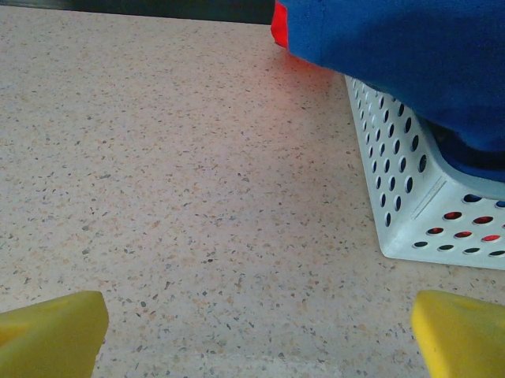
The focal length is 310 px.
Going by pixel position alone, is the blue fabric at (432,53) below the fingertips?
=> no
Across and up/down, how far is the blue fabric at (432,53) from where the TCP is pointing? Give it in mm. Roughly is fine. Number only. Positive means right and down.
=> (54, -69)
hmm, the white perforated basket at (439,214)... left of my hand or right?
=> right
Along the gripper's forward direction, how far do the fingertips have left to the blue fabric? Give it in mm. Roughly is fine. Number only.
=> 37
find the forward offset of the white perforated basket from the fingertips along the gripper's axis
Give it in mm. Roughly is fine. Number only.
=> 60
